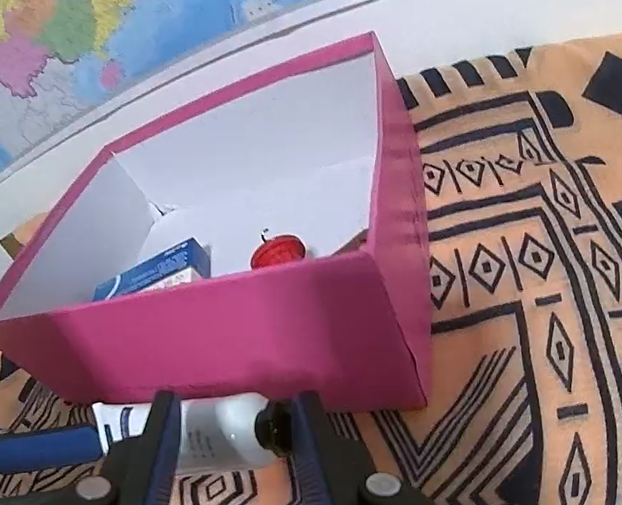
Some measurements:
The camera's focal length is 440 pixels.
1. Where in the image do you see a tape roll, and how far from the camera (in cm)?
not in the image
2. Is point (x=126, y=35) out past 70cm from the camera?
no
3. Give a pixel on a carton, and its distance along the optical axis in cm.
(x=158, y=275), 33cm
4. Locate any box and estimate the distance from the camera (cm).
(x=251, y=339), 18cm
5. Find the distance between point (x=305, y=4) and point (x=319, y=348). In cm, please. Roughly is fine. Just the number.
30
